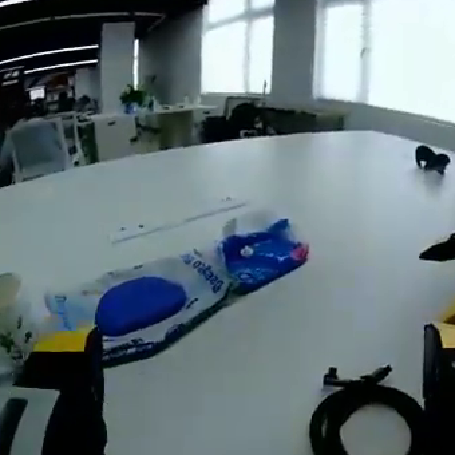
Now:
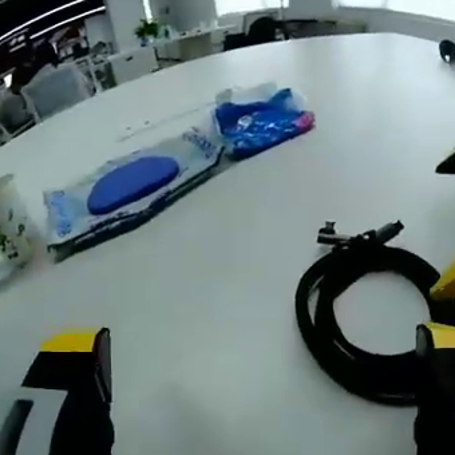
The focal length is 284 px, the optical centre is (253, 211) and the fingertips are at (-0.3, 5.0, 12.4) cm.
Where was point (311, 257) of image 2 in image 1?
[317, 395]
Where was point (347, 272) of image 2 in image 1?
[348, 405]
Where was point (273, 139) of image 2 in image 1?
[274, 274]
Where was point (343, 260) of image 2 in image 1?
[344, 396]
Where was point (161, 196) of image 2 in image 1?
[174, 328]
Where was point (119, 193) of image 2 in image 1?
[129, 316]
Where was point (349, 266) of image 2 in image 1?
[350, 401]
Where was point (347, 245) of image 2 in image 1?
[347, 386]
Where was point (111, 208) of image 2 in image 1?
[122, 331]
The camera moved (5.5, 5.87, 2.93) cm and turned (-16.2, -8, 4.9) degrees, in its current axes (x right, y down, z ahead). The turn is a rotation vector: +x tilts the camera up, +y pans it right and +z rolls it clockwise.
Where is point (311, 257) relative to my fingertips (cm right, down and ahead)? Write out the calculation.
In image 1: (317, 395)
Lens distortion: too large to triangulate
Depth by eye ≈ 19.9 cm
Right of the camera = (x - centre x) · depth / focal length = (311 - 253) · 19.9 / 284 = 4.1 cm
Down from the camera = (y - centre y) · depth / focal length = (257 - 211) · 19.9 / 284 = 3.2 cm
Offset = (right, down, depth) - fingertips = (4.1, 3.2, 19.9) - (-0.3, 5.0, 12.4) = (4.4, -1.8, 7.5) cm
Between the fingers? no
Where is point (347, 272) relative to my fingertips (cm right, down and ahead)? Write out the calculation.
In image 1: (348, 405)
Lens distortion: too large to triangulate
Depth by eye ≈ 17.7 cm
Right of the camera ≈ 6.2 cm
Down from the camera ≈ 4.0 cm
Offset = (right, down, depth) - fingertips = (6.2, 4.0, 17.7) - (-0.3, 5.0, 12.4) = (6.5, -1.0, 5.3) cm
Between the fingers? no
